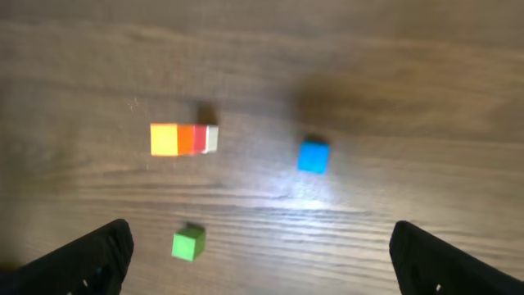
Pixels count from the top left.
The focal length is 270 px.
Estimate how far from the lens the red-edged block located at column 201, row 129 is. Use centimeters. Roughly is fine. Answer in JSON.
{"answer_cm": 26}
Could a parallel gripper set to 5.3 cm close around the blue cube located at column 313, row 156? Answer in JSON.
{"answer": true}
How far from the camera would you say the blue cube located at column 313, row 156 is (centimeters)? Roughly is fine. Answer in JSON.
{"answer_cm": 25}
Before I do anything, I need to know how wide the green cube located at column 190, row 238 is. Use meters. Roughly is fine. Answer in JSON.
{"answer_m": 0.03}
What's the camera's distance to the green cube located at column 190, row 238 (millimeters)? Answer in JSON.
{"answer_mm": 289}
